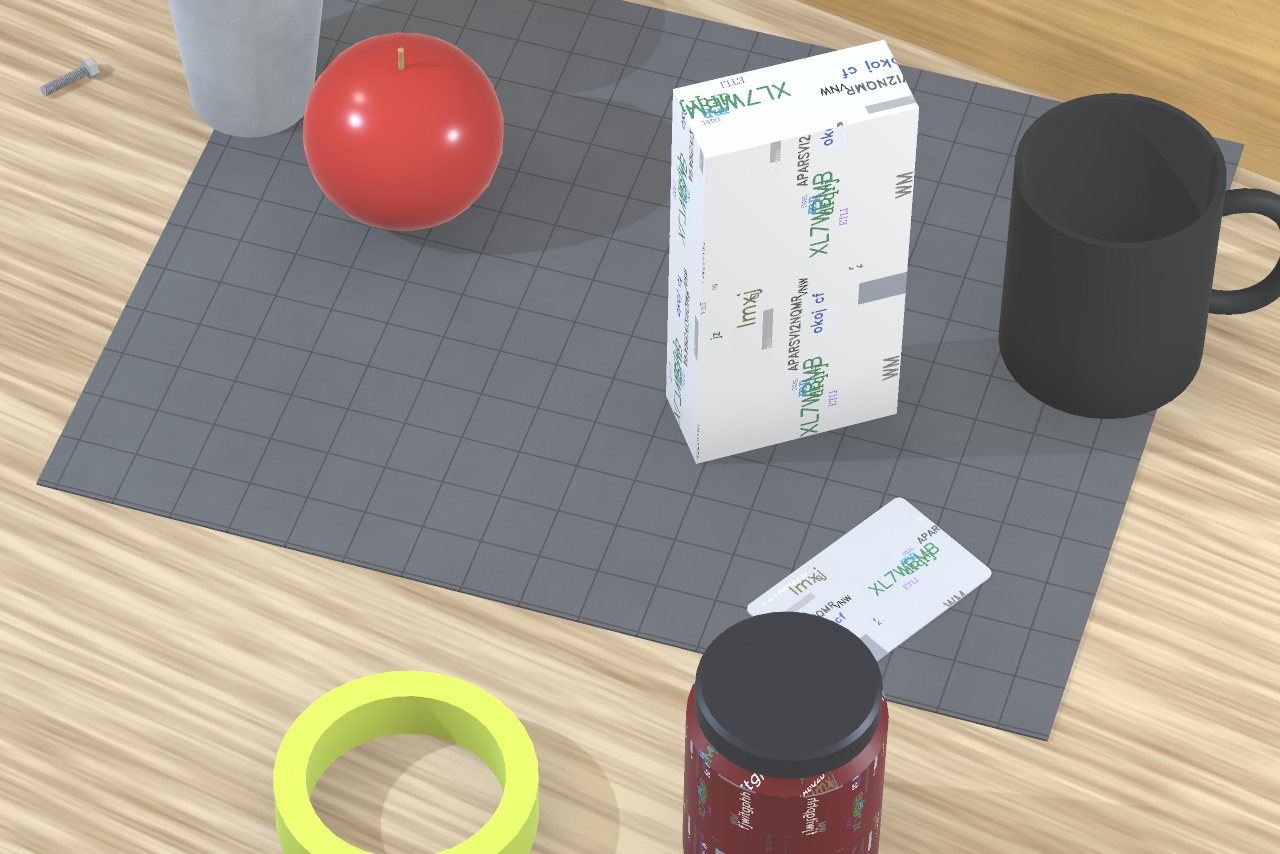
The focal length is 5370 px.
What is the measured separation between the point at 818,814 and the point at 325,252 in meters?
0.398

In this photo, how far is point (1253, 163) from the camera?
2.700m

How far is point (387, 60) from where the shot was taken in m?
2.202

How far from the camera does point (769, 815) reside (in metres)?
1.964

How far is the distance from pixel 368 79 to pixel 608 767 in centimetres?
31.8

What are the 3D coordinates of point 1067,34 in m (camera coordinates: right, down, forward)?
(0.215, -0.197, 2.700)

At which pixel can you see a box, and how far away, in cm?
(789, 249), 208.2 cm

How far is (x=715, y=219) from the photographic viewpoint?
2054 mm

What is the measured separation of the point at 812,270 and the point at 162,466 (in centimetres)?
27.8

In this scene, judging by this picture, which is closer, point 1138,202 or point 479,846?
point 479,846

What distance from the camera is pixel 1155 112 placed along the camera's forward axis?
7.075 ft

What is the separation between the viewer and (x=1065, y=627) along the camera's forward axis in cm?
211.3

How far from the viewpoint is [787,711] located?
1954mm

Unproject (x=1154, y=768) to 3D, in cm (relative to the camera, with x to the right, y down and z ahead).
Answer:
(19.8, 13.2, 207.0)

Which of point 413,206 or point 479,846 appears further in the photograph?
point 413,206

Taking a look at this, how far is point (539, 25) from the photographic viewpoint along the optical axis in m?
2.323

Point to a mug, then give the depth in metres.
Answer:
(1117, 297), 2.125 metres

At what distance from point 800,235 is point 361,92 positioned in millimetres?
220

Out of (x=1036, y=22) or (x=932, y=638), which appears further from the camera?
(x=1036, y=22)
